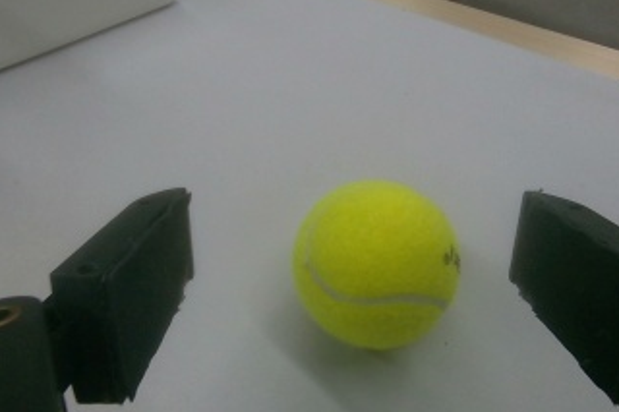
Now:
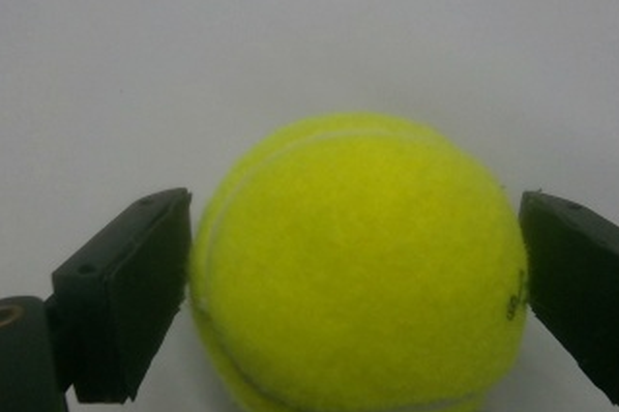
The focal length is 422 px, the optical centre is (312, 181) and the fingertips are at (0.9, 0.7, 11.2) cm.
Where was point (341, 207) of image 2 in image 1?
[371, 209]
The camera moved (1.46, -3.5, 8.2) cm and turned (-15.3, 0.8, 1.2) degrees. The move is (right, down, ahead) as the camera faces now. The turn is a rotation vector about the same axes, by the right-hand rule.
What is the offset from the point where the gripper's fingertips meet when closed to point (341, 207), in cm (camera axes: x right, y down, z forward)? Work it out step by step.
Match in image 1: (371, 209)
Lens distortion: small
Without the rotation = (371, 209) rotated by (15.3, -0.8, -1.2) degrees = (365, 94)
Disparity in y = 94 - 207 = -113 px
Pixels from centre = 94 - 181 = -87 px
Depth = (focal length * move down - pixels from centre * move ahead) / disparity = (422 * (-3.5) - (-87) * 8.2) / (-113) = (-1477 - (-713.4)) / (-113) = -763.6 / (-113) = 6.8 cm
Right of the camera = (x - centre x) * depth / focal length = (341 - 312) * 6.8 / 422 = 0.5 cm
Down from the camera = (y - centre y) * depth / focal length = (207 - 181) * 6.8 / 422 = 0.4 cm
Offset = (right, down, depth) - fingertips = (0.5, 0.4, 6.8) - (0.9, 0.7, 11.2) = (-0.4, -0.3, -4.4) cm
Between the fingers? maybe
